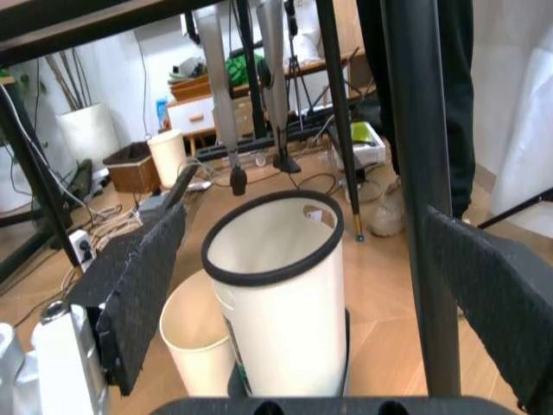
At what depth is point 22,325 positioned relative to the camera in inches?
47.42

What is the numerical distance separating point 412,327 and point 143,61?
2636 millimetres

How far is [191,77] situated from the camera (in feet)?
7.455

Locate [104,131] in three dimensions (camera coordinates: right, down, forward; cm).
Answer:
(-146.3, -48.6, 244.7)

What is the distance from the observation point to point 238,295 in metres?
0.368

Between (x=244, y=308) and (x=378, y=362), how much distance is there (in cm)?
52.7

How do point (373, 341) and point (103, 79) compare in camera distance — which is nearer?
point (373, 341)

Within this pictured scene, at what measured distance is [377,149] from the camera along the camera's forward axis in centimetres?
159.0

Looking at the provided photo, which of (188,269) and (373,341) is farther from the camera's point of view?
(188,269)

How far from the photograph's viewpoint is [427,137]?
257mm

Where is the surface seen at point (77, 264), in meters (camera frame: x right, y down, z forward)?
(-0.999, 0.227, 1.430)

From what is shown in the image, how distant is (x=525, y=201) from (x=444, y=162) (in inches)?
29.66

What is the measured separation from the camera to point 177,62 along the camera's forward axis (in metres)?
2.498

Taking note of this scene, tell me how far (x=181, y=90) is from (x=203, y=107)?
0.695ft

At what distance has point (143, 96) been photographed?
261.0 centimetres

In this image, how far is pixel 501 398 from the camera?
1.957ft

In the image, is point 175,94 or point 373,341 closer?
point 373,341

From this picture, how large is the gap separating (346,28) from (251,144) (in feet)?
3.180

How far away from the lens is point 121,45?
8.160 feet

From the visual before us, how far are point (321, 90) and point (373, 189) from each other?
118.9 centimetres

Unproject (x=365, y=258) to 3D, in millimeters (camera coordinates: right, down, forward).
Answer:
(347, 147, 1046)

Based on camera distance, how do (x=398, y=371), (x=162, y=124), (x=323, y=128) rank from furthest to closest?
(x=162, y=124)
(x=323, y=128)
(x=398, y=371)

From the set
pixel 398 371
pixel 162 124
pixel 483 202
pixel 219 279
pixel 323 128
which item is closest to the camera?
pixel 219 279
